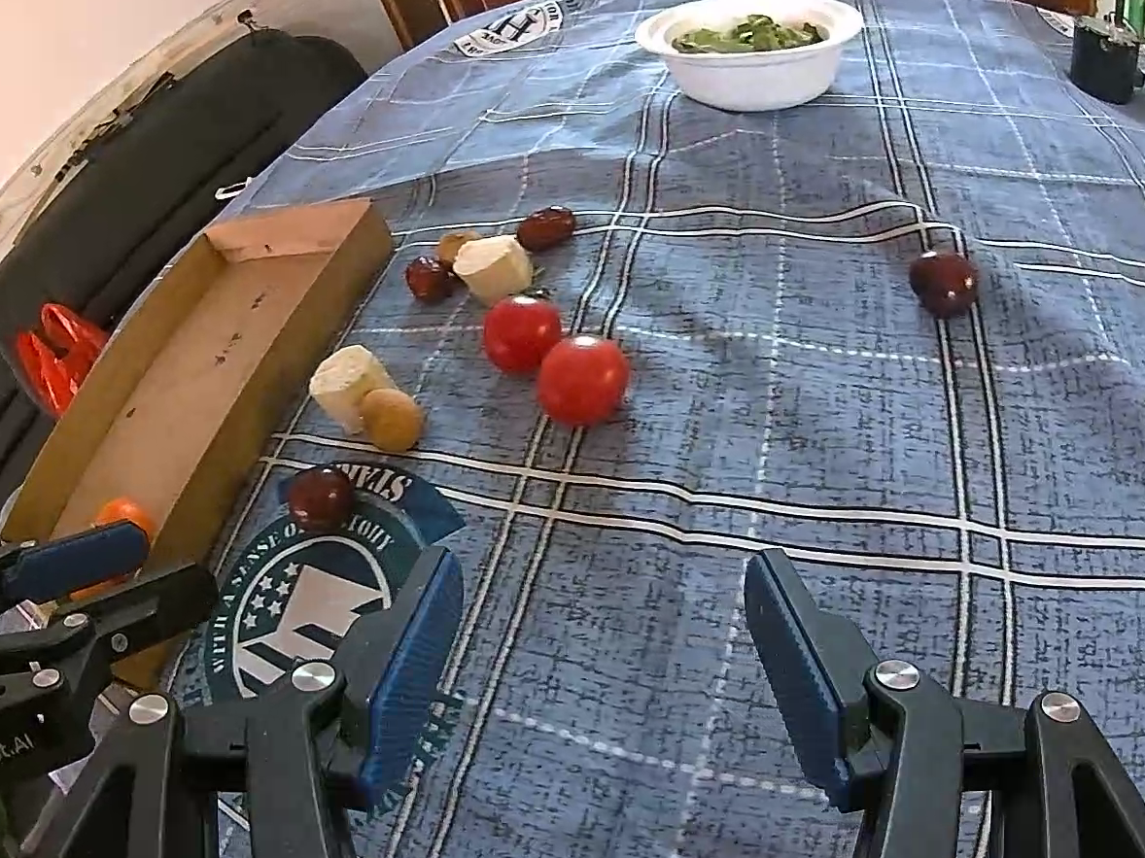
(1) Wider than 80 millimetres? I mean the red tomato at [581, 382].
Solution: Nope.
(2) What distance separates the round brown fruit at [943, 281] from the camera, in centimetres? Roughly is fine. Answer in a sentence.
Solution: The z-distance from the camera to the round brown fruit at [943, 281] is 20 centimetres.
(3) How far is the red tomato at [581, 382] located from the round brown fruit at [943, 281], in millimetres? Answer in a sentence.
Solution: The Euclidean distance from the red tomato at [581, 382] to the round brown fruit at [943, 281] measures 147 millimetres.
